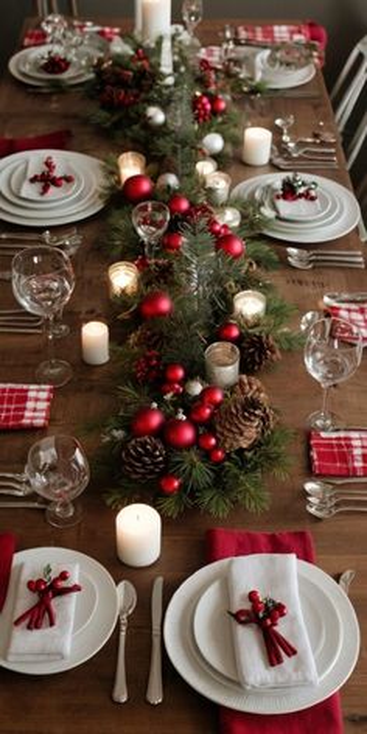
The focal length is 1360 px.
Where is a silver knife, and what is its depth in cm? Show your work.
Position in the image: (156, 646)
Opposite edges: (154, 705), (159, 576)
Span in the image = sqrt((159 - 154)**2 + (705 - 576)**2) = 129 px
Physical span ~ 16.8 cm
Depth = focal length * physical span / span in the image = 1360 * 16.8 / 129 = 177.1 cm
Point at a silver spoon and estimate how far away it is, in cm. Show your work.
Position in the image: (123, 616)
Opposite edges: (118, 702), (126, 582)
Span in the image = sqrt((126 - 118)**2 + (702 - 582)**2) = 120 px
Physical span ~ 16.6 cm
Depth = focal length * physical span / span in the image = 1360 * 16.6 / 120 = 188.1 cm
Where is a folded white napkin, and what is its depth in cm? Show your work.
Position in the image: (288, 625)
Opposite edges: (258, 554), (280, 686)
Span in the image = sqrt((280 - 258)**2 + (686 - 554)**2) = 134 px
Physical span ~ 17.9 cm
Depth = focal length * physical span / span in the image = 1360 * 17.9 / 134 = 181.7 cm
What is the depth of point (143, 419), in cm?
204.6
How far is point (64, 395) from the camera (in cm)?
223.9
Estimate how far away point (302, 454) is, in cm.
213.6
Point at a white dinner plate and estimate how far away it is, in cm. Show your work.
Position in the image: (268, 697)
Opposite edges: (165, 644), (358, 643)
Span in the image = sqrt((358 - 165)**2 + (644 - 643)**2) = 193 px
Physical span ~ 25.6 cm
Depth = focal length * physical span / span in the image = 1360 * 25.6 / 193 = 180.4 cm
